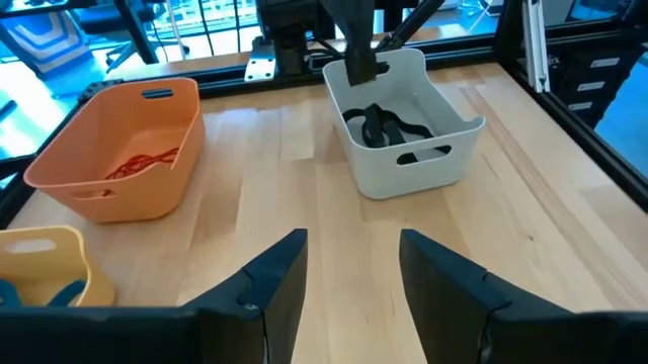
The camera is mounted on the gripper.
Q: How far forward along the gripper's axis does the pale grey basket at <403, 91> sit relative to the gripper's fingertips? I need it in centimetres. Round it.
A: About 40 cm.
Q: Can you tell how far the yellow basket at <46, 261> is from the camera? I need it in centimetres. Round it.
A: Depth: 30 cm.
Q: The yellow basket at <46, 261>: how far above or below the gripper axis, as the wrist camera sees it? I need it in centimetres. Round it.
A: Offset is 12 cm down.
Q: What translation, sideways and vertical only, points the jaws at the pale grey basket at <403, 91>? I need it in centimetres. Round it.
A: Translate 10 cm right and 2 cm up.
Q: Say whether the arm needs to shift left or right to align with the yellow basket at <46, 261>.
A: That's left.
